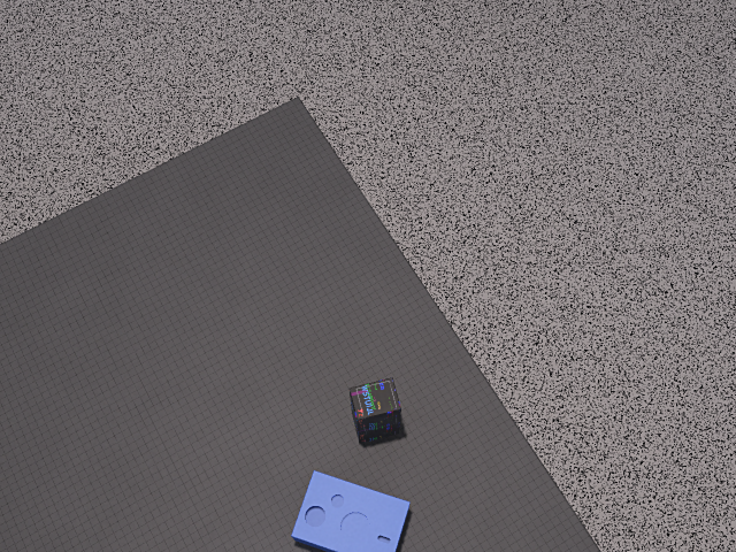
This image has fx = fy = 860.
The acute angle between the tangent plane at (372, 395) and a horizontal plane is 0 deg.
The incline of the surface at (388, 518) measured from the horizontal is 0 deg.
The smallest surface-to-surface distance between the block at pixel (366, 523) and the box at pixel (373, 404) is 0.06 m.
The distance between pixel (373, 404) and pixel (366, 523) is 0.15 m.
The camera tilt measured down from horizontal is 67 deg.
